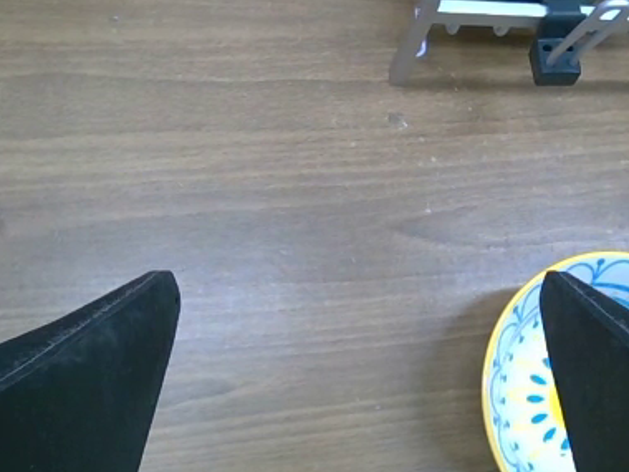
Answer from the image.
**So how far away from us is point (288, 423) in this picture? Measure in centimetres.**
29.7

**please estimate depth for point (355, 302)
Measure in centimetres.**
30.9

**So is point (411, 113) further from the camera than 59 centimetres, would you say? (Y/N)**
N.

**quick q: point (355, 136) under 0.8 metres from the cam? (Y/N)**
Y.

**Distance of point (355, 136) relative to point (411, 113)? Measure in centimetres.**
3.3

